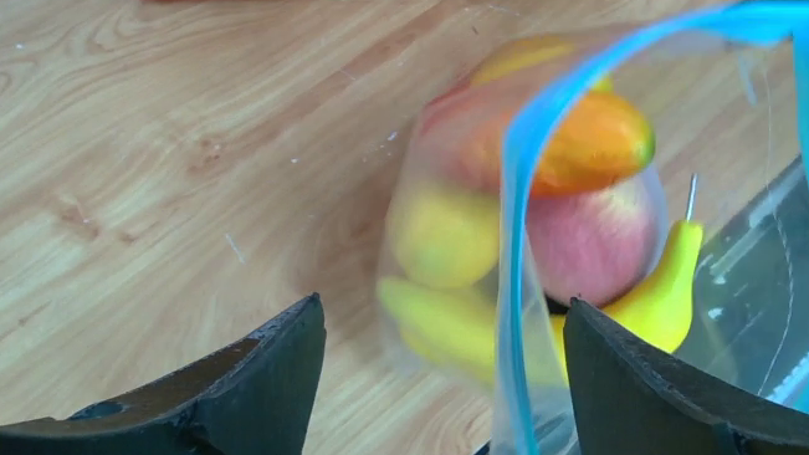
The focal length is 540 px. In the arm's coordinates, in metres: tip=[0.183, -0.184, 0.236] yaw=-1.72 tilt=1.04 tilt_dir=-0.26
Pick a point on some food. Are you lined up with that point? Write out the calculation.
Food: pixel (441, 226)
Where the gripper would land if lowered straight down: (387, 316)
Error right in the image ≈ 0.015 m
Error up in the image ≈ 0.041 m
Image right, in the arm's axes = (cos(yaw), sin(yaw)) = (cos(-1.72), sin(-1.72)) = (-0.149, -0.989)
Image up, in the arm's axes = (-sin(yaw), cos(yaw)) = (0.989, -0.149)
Move = error right * image right + error up * image up = 0.015 * (-0.149, -0.989) + 0.041 * (0.989, -0.149) = (0.038, -0.021) m
New position = tip + move = (0.183, -0.184) + (0.038, -0.021) = (0.221, -0.205) m
Distance to move = sqrt(0.038^2 + (-0.021)^2) = 0.043 m
Lined up (within 0.02 m)? 0.043 >= 0.02, so no
